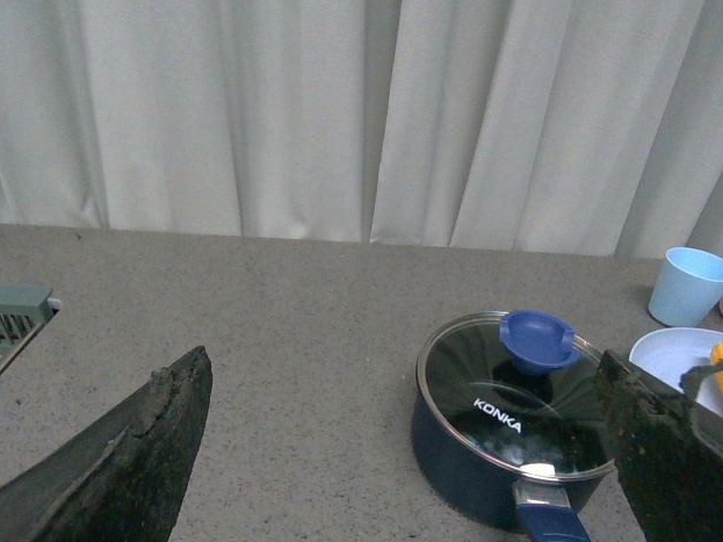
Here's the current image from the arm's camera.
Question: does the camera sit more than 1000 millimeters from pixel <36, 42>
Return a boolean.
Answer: false

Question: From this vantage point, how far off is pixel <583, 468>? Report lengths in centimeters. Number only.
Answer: 30.6

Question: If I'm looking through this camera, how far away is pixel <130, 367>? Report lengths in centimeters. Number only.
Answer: 46.8

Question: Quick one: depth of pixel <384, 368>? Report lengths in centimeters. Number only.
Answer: 49.2

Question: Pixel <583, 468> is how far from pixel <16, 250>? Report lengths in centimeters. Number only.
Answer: 73.1

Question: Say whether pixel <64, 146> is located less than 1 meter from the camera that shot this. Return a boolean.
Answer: true

